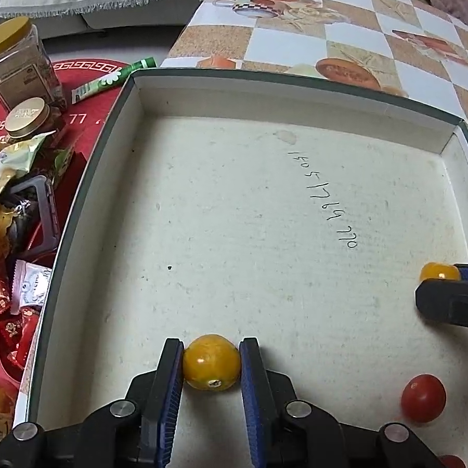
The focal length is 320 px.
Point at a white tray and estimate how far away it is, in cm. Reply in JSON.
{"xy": [313, 202], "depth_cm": 15.4}
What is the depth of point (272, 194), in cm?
15.7
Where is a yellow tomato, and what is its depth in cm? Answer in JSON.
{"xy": [212, 361], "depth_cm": 10.9}
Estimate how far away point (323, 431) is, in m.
0.07
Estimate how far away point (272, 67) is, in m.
0.20
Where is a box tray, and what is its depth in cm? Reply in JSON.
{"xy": [449, 139], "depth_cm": 15.6}
